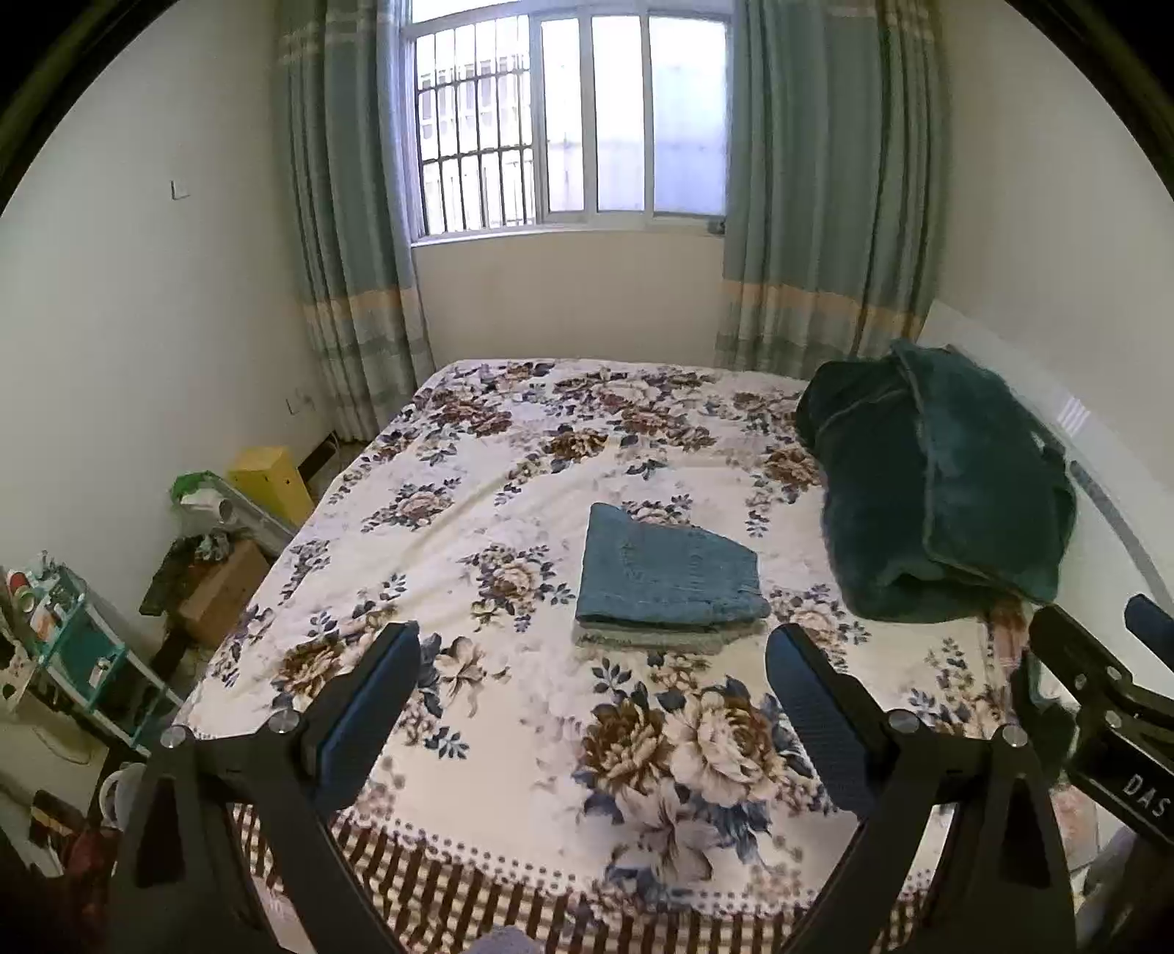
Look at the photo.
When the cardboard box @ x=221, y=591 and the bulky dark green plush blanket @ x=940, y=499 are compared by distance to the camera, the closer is the bulky dark green plush blanket.
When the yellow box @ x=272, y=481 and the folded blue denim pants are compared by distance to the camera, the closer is the folded blue denim pants.
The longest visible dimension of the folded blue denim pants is 11.4 inches.
